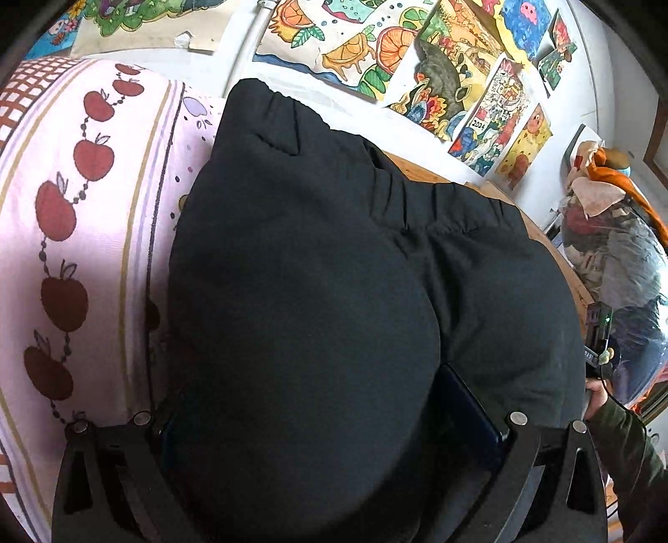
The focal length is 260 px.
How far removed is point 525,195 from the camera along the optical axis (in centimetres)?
91.4

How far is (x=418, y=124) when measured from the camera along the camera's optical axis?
1.532 ft

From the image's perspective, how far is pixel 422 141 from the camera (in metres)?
0.512

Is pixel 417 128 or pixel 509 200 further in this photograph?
pixel 509 200

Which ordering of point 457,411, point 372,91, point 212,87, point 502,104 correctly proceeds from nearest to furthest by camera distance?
point 457,411
point 212,87
point 372,91
point 502,104

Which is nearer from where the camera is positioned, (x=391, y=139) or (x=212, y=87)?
(x=212, y=87)

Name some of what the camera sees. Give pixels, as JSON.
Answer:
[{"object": "black elastic-waisted trousers", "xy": [317, 272]}]

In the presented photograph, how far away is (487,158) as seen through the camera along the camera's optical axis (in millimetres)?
629

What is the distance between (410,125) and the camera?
0.465 m

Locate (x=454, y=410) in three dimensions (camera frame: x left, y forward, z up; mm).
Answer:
(-50, 85, -47)

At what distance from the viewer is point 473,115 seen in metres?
0.479

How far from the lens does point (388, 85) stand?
0.370 meters

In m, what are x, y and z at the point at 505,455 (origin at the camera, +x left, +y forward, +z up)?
(-0.051, 0.050, -0.048)

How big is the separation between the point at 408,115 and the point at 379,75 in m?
0.123

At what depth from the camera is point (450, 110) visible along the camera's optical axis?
0.453 metres

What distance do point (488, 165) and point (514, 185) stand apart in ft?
1.001

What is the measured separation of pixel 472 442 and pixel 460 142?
725 mm

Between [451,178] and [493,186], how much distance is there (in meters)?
0.153
